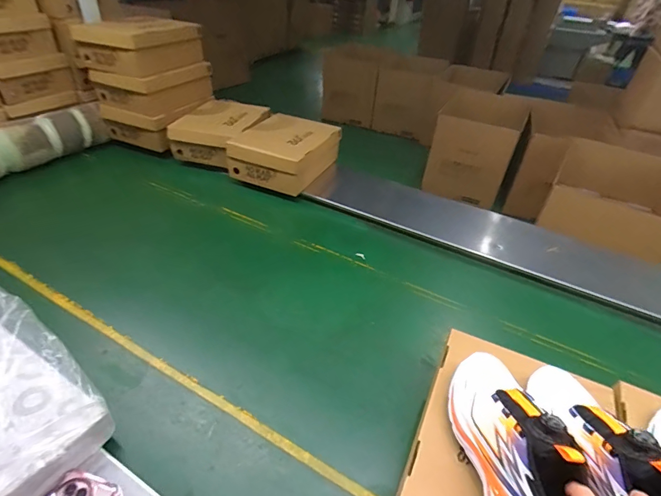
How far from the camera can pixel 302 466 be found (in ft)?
1.937

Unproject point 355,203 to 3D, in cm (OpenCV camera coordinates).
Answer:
(8.3, -14.9, 129.7)

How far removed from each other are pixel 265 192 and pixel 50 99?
927 millimetres

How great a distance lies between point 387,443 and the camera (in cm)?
61.7

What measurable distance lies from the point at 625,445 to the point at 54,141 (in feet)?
5.026

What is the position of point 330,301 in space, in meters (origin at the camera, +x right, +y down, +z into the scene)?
(-0.001, 0.119, 0.863)

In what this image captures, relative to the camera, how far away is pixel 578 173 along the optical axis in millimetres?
2080

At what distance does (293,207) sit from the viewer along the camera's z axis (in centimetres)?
119.3

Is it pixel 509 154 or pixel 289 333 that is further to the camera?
pixel 509 154

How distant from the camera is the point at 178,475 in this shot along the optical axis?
0.564 meters

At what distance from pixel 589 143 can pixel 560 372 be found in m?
1.880

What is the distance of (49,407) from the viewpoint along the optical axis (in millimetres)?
556

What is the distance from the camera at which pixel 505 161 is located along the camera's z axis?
2336mm

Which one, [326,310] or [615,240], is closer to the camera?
[326,310]

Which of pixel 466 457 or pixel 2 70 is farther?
pixel 2 70

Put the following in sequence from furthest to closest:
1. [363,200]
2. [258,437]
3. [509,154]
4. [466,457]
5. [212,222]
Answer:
[509,154]
[363,200]
[212,222]
[258,437]
[466,457]

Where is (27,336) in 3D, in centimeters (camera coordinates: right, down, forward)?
(-50.9, 14.9, 64.5)

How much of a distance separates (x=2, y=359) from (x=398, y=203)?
3.560 ft

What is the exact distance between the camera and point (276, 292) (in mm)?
904

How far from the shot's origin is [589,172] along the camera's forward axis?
2.047 meters

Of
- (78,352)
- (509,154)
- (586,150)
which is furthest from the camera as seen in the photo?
(509,154)

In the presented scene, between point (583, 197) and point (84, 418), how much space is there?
1.902 m

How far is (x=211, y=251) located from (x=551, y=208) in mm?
1499
